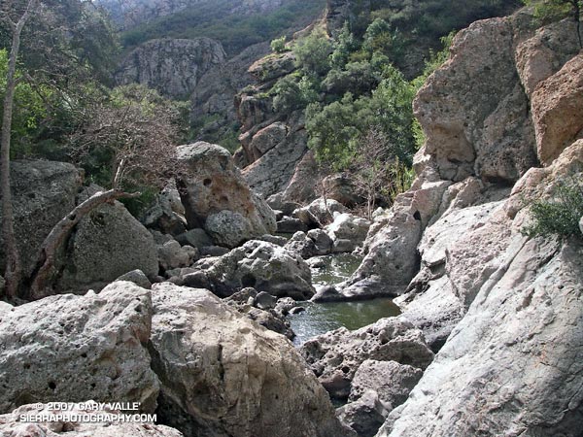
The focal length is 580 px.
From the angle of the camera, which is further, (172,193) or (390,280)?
(172,193)

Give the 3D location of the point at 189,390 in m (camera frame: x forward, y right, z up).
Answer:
(7.61, -1.34, -2.27)

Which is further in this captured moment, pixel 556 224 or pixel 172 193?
pixel 172 193

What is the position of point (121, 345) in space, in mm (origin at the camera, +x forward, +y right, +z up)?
(7113, -2088, -1562)

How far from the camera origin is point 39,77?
18.8 metres

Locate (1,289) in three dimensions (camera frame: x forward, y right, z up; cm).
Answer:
(1384, -695, -171)

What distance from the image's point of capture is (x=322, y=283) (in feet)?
68.8

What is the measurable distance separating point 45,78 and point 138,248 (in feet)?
19.0

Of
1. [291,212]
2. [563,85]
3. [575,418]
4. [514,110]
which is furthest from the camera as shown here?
[291,212]

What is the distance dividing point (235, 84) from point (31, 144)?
190ft

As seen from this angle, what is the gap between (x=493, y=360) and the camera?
21.2ft

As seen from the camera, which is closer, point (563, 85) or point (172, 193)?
point (563, 85)

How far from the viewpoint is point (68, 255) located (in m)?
16.3

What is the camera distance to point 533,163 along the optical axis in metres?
15.8

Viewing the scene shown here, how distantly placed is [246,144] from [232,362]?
46507 millimetres

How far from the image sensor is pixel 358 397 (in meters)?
9.98

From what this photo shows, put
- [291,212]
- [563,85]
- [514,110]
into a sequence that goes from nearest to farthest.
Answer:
[563,85] → [514,110] → [291,212]

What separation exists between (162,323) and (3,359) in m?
2.10

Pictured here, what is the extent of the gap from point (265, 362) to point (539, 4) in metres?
15.6

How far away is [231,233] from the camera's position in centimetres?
2533

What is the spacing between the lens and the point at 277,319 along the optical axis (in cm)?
1480

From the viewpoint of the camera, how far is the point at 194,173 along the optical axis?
25984 millimetres

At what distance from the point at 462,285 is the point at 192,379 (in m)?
6.78
